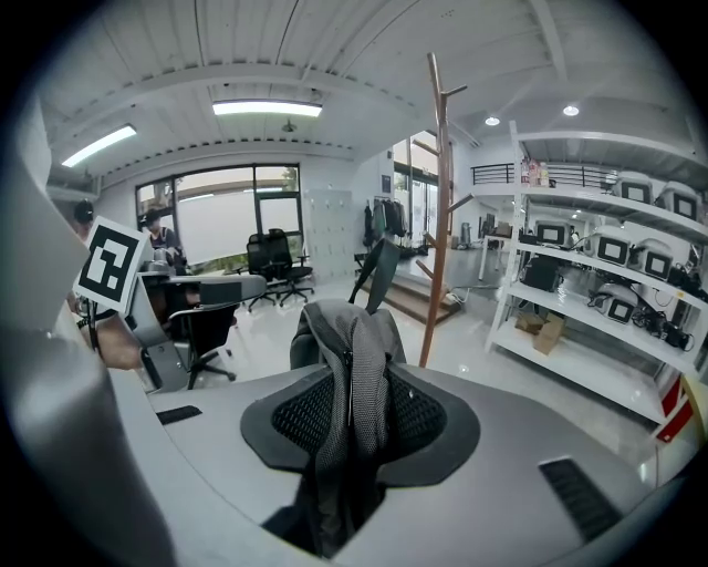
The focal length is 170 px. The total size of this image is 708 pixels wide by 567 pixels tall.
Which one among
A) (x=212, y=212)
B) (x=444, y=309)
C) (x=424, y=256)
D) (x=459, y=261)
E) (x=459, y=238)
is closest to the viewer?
(x=444, y=309)

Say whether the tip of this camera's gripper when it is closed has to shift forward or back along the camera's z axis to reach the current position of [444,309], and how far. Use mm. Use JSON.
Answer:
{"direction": "forward", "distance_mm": 1859}

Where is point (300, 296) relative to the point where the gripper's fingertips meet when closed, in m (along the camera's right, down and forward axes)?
(-1.020, 0.191, 2.656)

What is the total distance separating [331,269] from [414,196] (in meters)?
3.697

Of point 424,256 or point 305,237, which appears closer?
point 305,237

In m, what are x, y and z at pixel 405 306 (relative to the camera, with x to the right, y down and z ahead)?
(0.601, 0.322, 2.161)

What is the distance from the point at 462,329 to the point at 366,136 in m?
3.640

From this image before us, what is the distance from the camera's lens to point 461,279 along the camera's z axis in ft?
7.995

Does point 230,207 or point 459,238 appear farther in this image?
point 459,238

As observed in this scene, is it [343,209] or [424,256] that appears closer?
[343,209]

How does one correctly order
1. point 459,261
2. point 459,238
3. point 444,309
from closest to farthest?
point 444,309
point 459,261
point 459,238

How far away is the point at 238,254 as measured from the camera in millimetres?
2946

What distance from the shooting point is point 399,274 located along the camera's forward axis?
3.120 m

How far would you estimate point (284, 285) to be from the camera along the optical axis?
9.603 feet

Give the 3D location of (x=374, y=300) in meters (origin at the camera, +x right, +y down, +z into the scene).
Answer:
(0.012, 0.015, 0.134)

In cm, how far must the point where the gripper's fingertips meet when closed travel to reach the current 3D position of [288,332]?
196.8

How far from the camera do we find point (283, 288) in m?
2.821

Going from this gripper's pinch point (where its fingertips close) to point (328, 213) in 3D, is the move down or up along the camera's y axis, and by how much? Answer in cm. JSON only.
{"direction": "up", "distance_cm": 136.7}

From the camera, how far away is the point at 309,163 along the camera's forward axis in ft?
9.758

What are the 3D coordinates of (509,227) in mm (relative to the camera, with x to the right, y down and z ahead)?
(2080, -760, 1806)

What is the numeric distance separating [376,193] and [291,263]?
2749 millimetres

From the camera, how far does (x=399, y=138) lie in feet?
7.544

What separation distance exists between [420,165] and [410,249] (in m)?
2.988

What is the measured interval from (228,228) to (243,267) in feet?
2.787

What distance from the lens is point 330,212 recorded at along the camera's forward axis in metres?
3.039

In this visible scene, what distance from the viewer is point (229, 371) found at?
3.843 ft

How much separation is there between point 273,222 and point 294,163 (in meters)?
1.331
